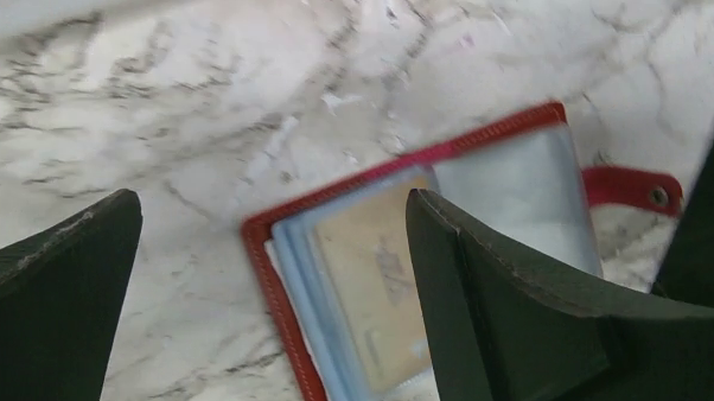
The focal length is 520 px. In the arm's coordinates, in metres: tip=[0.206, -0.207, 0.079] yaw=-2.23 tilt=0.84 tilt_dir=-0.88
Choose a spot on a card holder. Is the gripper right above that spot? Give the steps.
Card holder: at (325, 242)
Where the gripper would land: (242, 172)
Error right in the picture ≈ 0.033 m
Error up in the picture ≈ -0.029 m
Picture right, in the arm's axes = (cos(yaw), sin(yaw)) = (cos(-2.23), sin(-2.23)) = (-0.612, -0.790)
Picture up, in the arm's axes = (-sin(yaw), cos(yaw)) = (0.790, -0.612)
Move = error right * picture right + error up * picture up = 0.033 * (-0.612, -0.790) + (-0.029) * (0.790, -0.612) = (-0.043, -0.008) m
Target = tip + move = (0.206, -0.207) + (-0.043, -0.008) = (0.163, -0.215) m
Distance to move = sqrt((-0.043)^2 + (-0.008)^2) = 0.044 m
Lined up (within 0.02 m)? 0.044 >= 0.02, so no
